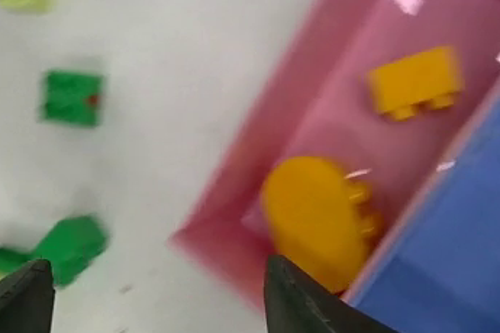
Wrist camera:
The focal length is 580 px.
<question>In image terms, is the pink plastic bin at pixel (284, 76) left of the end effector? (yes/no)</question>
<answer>No.</answer>
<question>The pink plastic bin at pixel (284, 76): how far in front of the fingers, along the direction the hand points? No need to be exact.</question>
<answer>Approximately 4 in.</answer>
